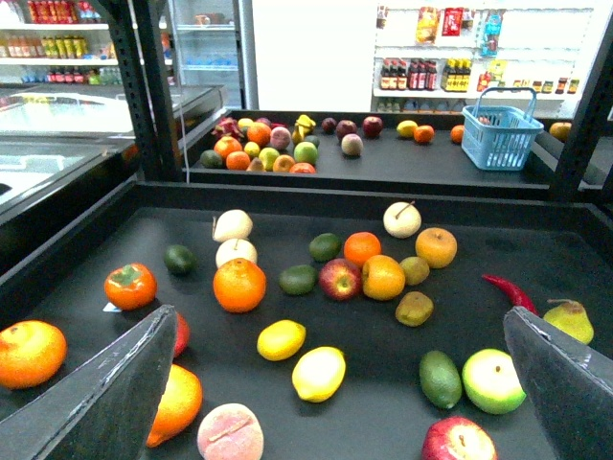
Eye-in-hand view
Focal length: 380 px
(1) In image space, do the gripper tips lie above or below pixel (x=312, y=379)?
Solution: Above.
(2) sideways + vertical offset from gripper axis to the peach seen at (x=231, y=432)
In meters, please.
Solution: Left: 0.10 m; down: 0.35 m.
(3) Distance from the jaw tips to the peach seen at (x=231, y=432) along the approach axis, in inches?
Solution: About 8 in.
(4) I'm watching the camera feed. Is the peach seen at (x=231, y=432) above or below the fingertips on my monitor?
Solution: Below.
